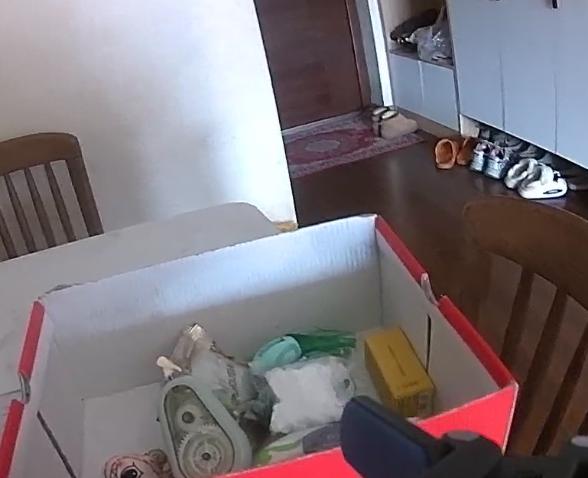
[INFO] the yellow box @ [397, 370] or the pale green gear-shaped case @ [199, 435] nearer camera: pale green gear-shaped case
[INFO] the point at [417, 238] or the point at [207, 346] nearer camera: point at [207, 346]
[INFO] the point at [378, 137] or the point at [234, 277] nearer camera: point at [234, 277]
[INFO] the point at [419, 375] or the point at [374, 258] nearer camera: point at [419, 375]
